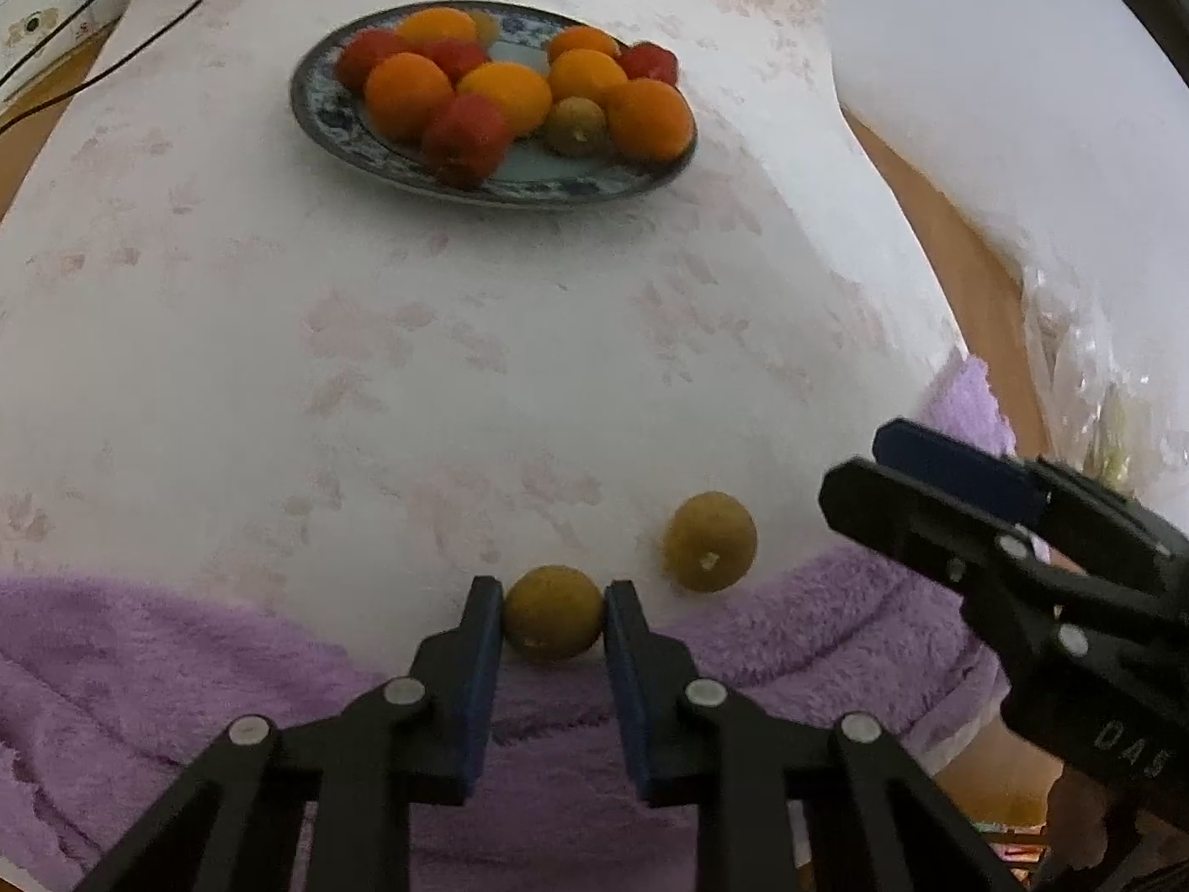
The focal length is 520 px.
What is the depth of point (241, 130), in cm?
15.6
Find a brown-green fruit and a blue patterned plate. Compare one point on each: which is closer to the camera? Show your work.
Brown-green fruit: at (711, 533), depth ≈ 12.8 cm
Blue patterned plate: at (533, 177), depth ≈ 17.2 cm
Depths: 12.8 < 17.2
Closer to the camera: brown-green fruit
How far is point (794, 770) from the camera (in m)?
0.061
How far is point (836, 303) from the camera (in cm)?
20.2
